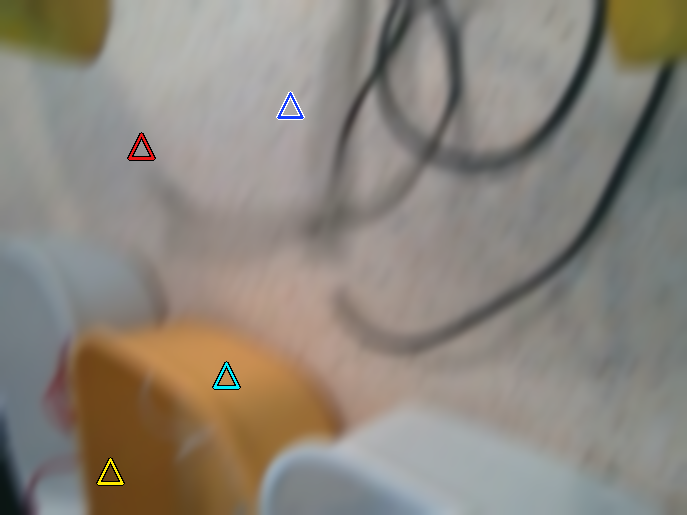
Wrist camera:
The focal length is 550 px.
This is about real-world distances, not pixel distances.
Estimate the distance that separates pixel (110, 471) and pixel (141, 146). approx. 20.2 centimeters
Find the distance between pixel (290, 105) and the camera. approx. 25.0 centimeters
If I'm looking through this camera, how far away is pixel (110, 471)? approx. 35.0 centimeters
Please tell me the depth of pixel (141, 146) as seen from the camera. approx. 34.7 centimeters
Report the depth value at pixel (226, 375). approx. 25.7 centimeters
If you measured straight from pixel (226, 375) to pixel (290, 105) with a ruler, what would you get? approx. 12.6 centimeters
